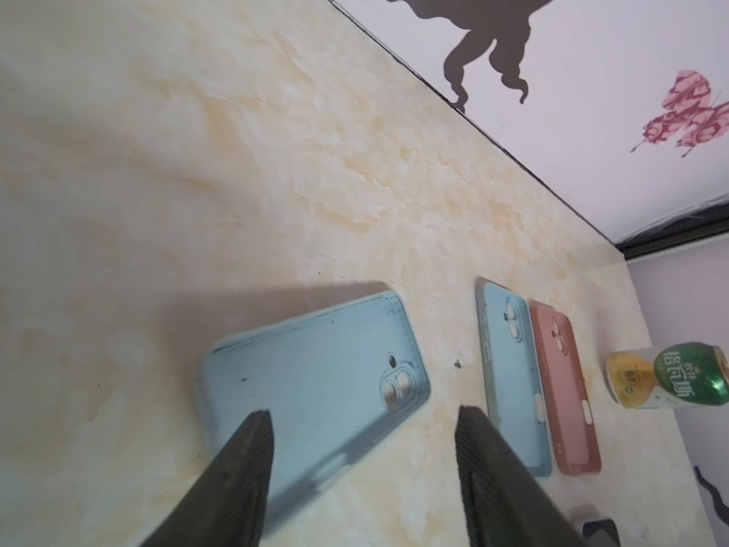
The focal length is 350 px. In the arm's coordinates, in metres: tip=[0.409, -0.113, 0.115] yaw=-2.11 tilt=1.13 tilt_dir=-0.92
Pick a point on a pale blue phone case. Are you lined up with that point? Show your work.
Pale blue phone case: pixel (515, 402)
Spot straight below the gripper: (226, 438)
Offset right in the picture ≈ 0.254 m
Offset up in the picture ≈ 0.029 m
Picture right, in the arm's axes = (cos(yaw), sin(yaw)) = (cos(-2.11), sin(-2.11)) = (-0.513, -0.858)
Picture up, in the arm's axes = (-sin(yaw), cos(yaw)) = (0.858, -0.513)
Move = offset right × picture right + offset up × picture up = 0.254 × (-0.513, -0.858) + 0.029 × (0.858, -0.513) = (-0.105, -0.233) m
Target = tip + move = (0.409, -0.113) + (-0.105, -0.233) = (0.304, -0.346) m
Length of the move = √((-0.105)² + (-0.233)²) = 0.256 m
Lined up (within 0.02 m)? 0.256 ≥ 0.02, so no
